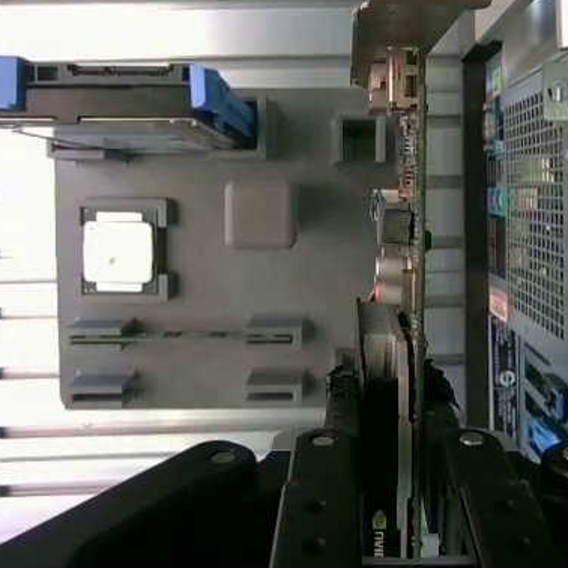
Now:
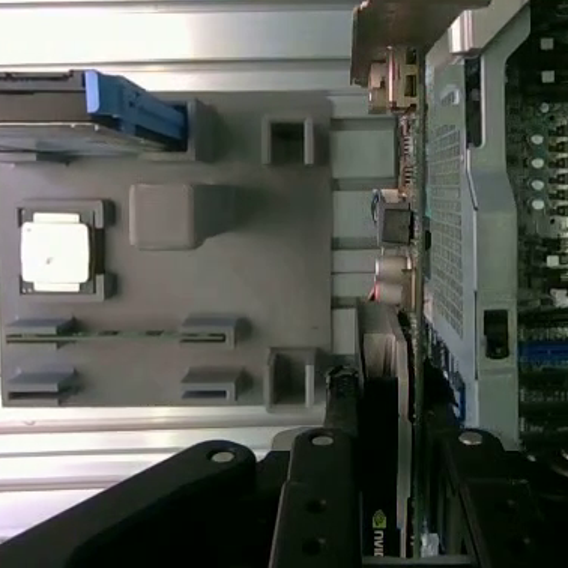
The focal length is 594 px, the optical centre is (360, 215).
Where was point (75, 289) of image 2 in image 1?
[138, 289]
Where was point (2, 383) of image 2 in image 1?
[61, 385]
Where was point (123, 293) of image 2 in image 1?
[186, 293]
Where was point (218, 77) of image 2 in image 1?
[281, 74]
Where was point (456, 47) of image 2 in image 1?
[565, 42]
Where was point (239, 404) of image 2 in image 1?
[304, 407]
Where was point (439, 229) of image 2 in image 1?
[519, 227]
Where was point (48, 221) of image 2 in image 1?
[111, 220]
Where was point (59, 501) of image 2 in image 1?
hidden
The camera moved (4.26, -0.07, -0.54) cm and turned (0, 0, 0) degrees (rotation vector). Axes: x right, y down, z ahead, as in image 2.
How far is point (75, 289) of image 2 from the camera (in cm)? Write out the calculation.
Same point in image 1: (138, 289)
Lens distortion: small
With the camera's turn undone = (138, 289) rotated by (0, 0, 0) degrees = (138, 289)
Parallax in x = 138 - 75 = 63 px
Pixels from centre = 138 - 360 = -222 px
Depth = (focal length * move right - pixels from centre * move ahead) / parallax = (594 * 4.26 - (-222) * (-0.54)) / 63 = (2530.44 - 119.88) / 63 = 2410.56 / 63 = 38.3 cm
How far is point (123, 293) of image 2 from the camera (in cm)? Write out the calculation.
Same point in image 1: (186, 293)
Lens distortion: small
With the camera's turn undone = (186, 293) rotated by (0, 0, 0) degrees = (186, 293)
Parallax in x = 186 - 123 = 63 px
Pixels from centre = 186 - 360 = -174 px
Depth = (focal length * move right - pixels from centre * move ahead) / parallax = (594 * 4.26 - (-174) * (-0.54)) / 63 = (2530.44 - 93.96) / 63 = 2436.48 / 63 = 38.7 cm
